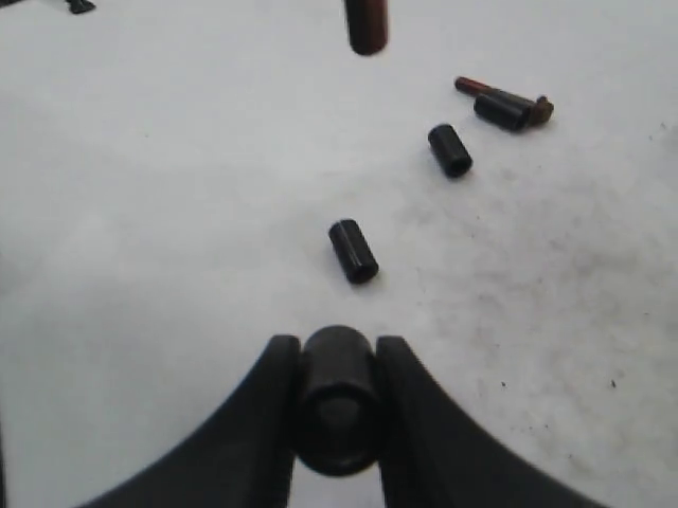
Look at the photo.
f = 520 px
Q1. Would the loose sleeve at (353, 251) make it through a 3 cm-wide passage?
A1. Yes.

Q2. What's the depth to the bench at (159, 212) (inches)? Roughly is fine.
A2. 13 in.

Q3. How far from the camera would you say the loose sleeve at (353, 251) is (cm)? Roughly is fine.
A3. Somewhere near 28 cm.

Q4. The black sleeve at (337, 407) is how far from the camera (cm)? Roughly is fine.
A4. Somewhere near 9 cm.

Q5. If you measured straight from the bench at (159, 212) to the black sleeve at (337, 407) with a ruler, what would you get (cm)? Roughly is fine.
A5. Around 26 cm.

